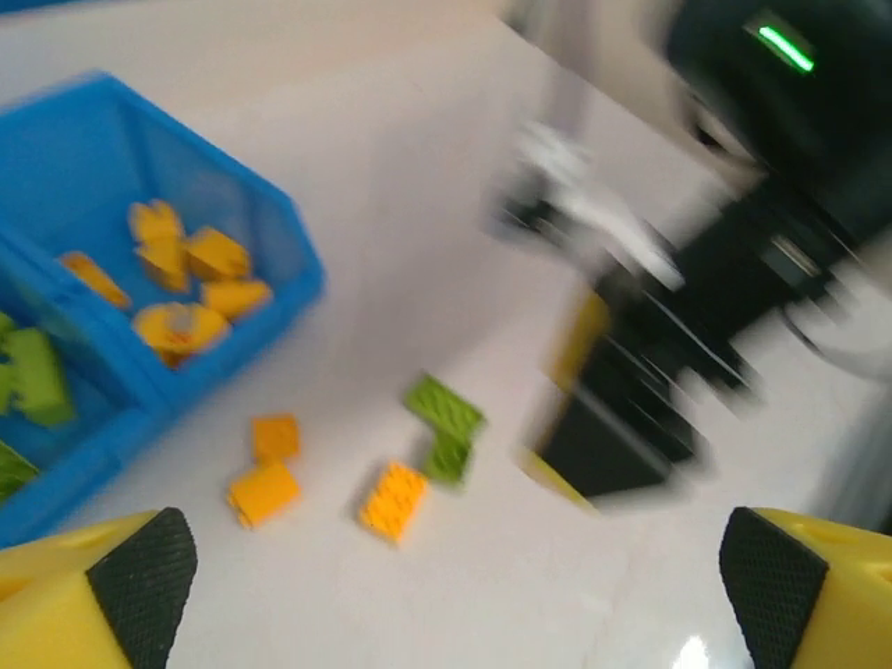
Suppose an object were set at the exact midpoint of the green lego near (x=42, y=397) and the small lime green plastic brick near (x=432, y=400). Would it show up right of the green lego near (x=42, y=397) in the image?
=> yes
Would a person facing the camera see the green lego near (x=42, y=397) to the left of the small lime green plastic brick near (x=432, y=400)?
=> no
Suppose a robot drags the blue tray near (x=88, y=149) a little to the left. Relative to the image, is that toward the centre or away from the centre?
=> away from the centre
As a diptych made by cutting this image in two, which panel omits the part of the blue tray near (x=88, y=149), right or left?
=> right
